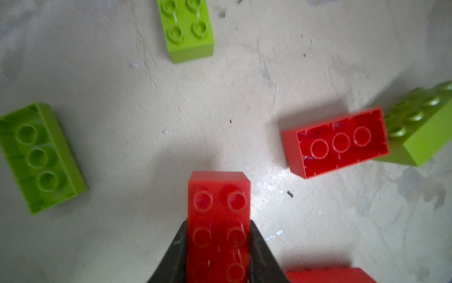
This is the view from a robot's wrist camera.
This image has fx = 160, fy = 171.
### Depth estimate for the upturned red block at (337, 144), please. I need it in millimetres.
113 millimetres.

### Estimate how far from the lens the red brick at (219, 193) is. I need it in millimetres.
73 millimetres.

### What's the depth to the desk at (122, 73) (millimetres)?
120 millimetres.

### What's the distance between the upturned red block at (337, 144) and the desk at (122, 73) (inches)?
6.5 inches.

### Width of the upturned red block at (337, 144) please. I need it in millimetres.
31 millimetres.

